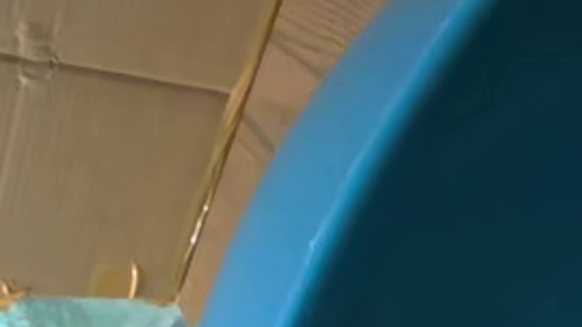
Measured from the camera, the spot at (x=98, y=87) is 0.520 meters away.
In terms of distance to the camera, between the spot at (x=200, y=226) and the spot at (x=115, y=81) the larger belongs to the spot at (x=200, y=226).
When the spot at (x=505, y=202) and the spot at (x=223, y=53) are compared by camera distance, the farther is the spot at (x=223, y=53).
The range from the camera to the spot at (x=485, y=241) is 0.121 meters.
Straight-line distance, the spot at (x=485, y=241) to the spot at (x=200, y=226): 0.519 meters.
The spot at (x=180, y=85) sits 0.553 meters from the camera.
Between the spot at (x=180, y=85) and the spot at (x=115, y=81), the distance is 0.053 meters.
